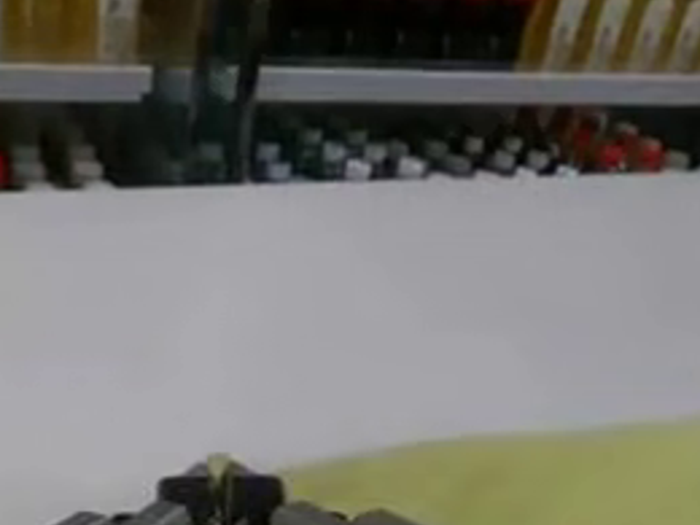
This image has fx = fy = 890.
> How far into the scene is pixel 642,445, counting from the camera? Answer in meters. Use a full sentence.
Pixel 642,445 has a depth from the camera of 0.352 m.
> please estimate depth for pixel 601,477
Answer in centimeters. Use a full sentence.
In this image, the depth of pixel 601,477 is roughly 32.7 cm.
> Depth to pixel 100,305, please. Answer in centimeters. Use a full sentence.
Pixel 100,305 lies at roughly 36.1 cm from the camera.
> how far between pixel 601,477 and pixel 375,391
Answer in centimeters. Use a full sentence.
The direct distance between pixel 601,477 and pixel 375,391 works out to 8.3 cm.
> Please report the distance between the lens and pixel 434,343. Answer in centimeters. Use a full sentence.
Along the camera's viewing axis, pixel 434,343 is 39.6 cm out.
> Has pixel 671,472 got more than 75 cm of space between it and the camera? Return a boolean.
False
